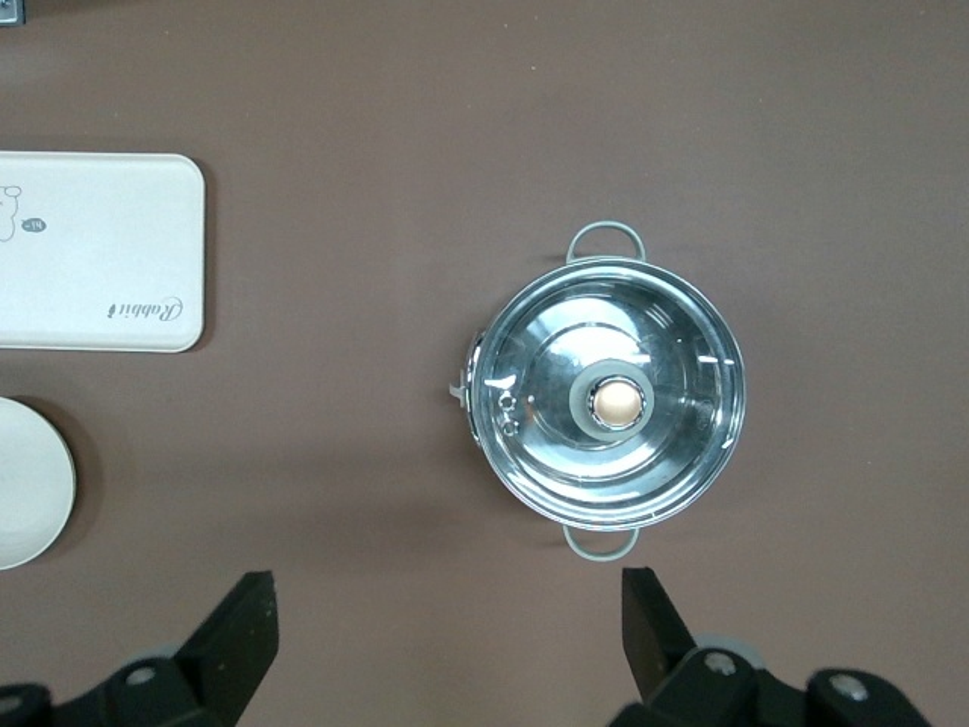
Along the approach axis only, how far from the fingertips to the pot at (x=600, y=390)? Give it in inches.
12.1 inches
Is the gripper lined up with the pot to within 1.9 inches?
nope
